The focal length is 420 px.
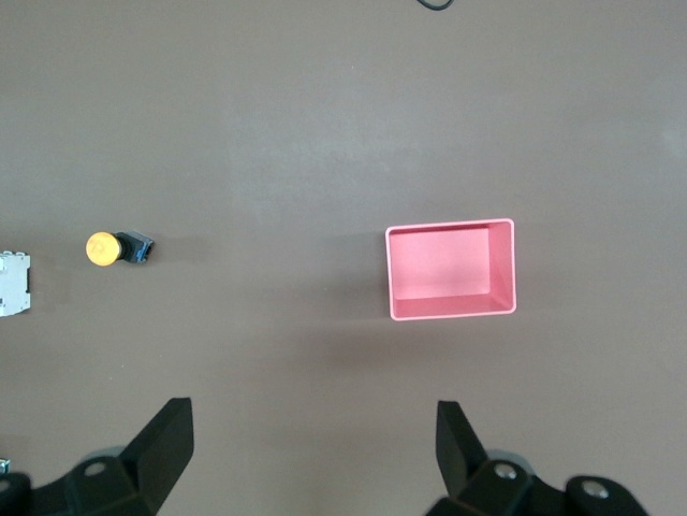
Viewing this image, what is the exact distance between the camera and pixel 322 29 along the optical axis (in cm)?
51.5

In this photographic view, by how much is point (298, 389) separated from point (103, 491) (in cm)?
48.5

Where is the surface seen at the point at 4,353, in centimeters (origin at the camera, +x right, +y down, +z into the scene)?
(-47.9, 13.1, 57.7)

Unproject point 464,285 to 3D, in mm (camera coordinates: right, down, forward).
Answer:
(154, 34, 543)

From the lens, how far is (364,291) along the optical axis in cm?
55.0

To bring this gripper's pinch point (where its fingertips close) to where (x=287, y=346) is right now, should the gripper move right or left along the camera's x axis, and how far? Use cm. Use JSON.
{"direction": "left", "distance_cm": 6.9}

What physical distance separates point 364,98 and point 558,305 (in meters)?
0.368

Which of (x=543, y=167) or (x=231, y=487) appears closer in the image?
(x=543, y=167)

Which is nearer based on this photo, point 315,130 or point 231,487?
point 315,130

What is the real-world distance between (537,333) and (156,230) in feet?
1.719

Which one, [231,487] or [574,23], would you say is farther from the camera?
[231,487]

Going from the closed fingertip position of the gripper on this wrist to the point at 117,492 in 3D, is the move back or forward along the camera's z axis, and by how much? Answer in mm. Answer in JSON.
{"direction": "back", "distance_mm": 65}

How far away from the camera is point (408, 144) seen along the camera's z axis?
526 millimetres

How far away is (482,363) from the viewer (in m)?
0.555

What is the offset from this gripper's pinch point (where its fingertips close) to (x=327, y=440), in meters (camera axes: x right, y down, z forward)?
(-0.015, 0.190, 0.410)

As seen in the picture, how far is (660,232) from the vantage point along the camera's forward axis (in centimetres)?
52.8

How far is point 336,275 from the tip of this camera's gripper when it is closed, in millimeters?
387

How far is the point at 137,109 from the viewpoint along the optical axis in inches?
21.00

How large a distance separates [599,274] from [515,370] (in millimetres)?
165

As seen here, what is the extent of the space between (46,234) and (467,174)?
565 mm

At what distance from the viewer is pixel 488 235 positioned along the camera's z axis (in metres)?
0.532

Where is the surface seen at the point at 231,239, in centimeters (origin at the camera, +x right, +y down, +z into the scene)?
(-15.1, -2.7, 54.8)

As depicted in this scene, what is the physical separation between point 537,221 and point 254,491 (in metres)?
0.536

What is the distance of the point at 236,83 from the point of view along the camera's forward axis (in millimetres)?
525

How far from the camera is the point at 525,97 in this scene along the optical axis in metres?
0.515
